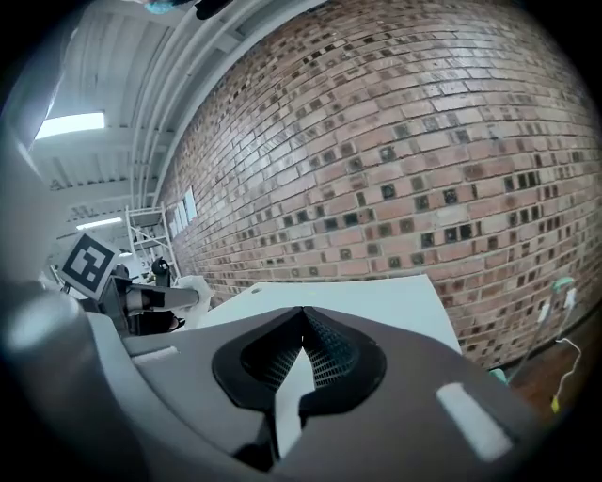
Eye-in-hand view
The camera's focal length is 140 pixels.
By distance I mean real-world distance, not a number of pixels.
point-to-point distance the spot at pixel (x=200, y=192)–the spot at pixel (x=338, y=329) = 132.6 cm.
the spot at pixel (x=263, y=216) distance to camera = 68.2 cm.
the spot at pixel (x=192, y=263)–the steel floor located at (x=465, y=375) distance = Not found.
